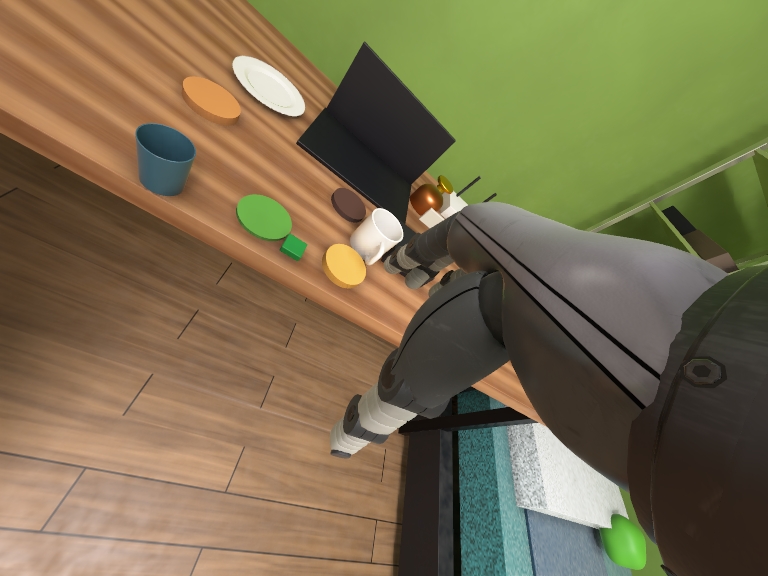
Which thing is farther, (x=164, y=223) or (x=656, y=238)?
(x=656, y=238)

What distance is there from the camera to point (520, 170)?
120.6 centimetres

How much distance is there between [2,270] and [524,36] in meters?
1.74

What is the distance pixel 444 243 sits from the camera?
135 mm

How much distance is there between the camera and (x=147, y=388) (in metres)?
0.87

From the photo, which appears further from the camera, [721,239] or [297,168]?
[721,239]

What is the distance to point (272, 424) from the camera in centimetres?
104.9

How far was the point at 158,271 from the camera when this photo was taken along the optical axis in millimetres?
1028

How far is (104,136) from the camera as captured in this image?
15.94 inches

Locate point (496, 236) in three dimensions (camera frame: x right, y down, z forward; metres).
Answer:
(0.035, -0.016, 0.084)

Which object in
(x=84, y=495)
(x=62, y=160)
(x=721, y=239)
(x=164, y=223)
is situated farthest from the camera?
(x=721, y=239)

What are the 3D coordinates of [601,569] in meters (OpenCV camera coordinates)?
(0.948, 1.227, 1.187)

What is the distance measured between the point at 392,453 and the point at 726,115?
1864mm

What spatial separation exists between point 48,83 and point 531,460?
5.231 ft

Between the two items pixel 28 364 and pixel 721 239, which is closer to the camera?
pixel 28 364

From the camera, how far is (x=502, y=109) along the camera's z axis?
3.425 feet

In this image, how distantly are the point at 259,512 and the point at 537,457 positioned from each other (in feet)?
3.39

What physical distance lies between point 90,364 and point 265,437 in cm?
58.2

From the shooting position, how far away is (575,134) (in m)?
1.07

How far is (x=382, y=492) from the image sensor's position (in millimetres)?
1206

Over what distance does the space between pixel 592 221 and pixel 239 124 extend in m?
1.53

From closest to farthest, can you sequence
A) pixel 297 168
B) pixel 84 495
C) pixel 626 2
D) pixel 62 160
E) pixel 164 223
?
pixel 62 160
pixel 297 168
pixel 84 495
pixel 626 2
pixel 164 223

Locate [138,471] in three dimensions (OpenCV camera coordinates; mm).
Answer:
(-707, 528, 784)
